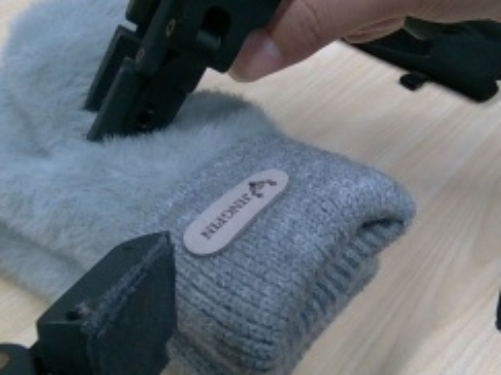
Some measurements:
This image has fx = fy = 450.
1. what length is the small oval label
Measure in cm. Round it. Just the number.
3
